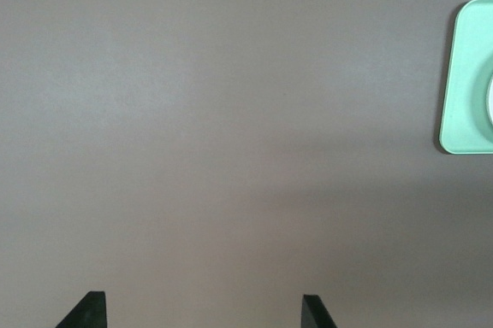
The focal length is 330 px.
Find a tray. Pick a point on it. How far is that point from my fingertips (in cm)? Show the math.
Where the fingertips would meet: at (204, 313), depth ≈ 16.4 cm
Tray: at (468, 132), depth ≈ 61.6 cm
Ahead = object depth - fingertip depth = 61.6 - 16.4 = 45.2 cm
Right of the fingertips ≈ 46.6 cm
Down from the fingertips ≈ -16.6 cm
Total distance = √(ahead² + right² + down²) = √(45.2² + 46.6² + (-16.6)²) = 67.0 cm
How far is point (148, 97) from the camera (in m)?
0.599
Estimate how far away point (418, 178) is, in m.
0.638
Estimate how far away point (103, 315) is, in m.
0.147
